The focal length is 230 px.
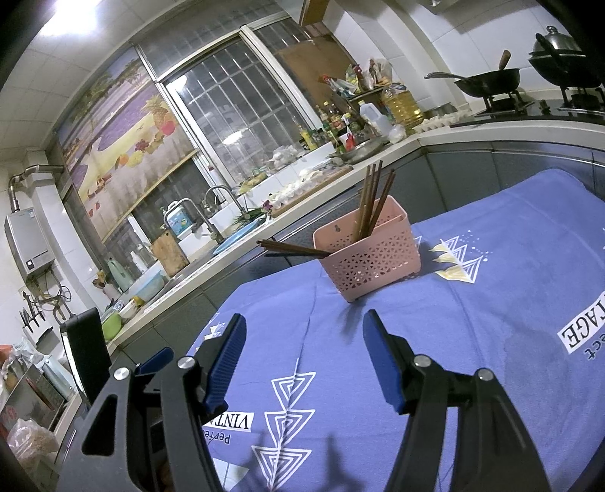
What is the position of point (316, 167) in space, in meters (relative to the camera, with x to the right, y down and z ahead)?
(0.055, -0.435, 1.055)

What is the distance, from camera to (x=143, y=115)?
107.6 cm

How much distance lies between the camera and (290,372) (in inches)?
13.56

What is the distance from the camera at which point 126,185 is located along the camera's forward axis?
1199 millimetres

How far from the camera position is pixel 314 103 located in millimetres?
1260

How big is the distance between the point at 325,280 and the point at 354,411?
31.0 cm

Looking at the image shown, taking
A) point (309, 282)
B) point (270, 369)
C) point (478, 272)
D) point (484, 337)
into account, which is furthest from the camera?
point (309, 282)

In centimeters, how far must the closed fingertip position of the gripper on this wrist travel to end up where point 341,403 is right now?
20.0

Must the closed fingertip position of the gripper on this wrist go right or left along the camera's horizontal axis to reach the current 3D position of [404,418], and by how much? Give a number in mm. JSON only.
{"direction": "right", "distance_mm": 108}

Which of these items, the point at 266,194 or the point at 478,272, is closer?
the point at 478,272

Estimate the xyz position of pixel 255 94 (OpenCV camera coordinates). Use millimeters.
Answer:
(-353, -1169, 1322)

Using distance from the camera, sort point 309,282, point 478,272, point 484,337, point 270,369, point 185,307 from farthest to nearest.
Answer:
1. point 185,307
2. point 309,282
3. point 270,369
4. point 478,272
5. point 484,337

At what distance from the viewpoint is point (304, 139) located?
130.2cm

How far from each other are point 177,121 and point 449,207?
166.5cm

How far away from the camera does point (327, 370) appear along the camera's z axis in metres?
0.312

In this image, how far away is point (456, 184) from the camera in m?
0.772

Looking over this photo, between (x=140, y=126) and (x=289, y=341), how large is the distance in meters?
1.667

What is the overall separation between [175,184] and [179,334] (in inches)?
37.85

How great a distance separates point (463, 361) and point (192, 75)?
6.665 ft

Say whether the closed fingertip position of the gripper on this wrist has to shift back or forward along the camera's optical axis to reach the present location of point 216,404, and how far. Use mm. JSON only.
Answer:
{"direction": "back", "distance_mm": 61}

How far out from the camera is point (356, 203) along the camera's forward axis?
87.8 cm

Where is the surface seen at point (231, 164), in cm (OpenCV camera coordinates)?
(-49.4, -63.4, 142.5)

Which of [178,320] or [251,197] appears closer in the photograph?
[178,320]

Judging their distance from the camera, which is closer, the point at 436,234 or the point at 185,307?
the point at 436,234

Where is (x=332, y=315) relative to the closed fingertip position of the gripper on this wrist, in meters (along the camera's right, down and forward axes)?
(0.049, 0.065, 0.279)

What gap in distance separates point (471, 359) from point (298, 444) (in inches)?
9.32

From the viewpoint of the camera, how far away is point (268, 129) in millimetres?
1422
